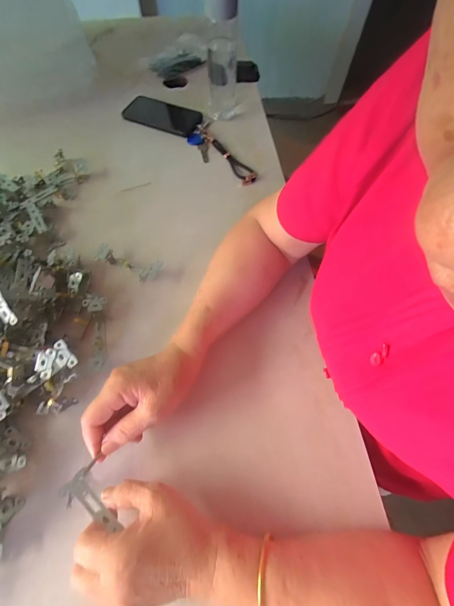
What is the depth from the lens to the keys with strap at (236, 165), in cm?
55.5
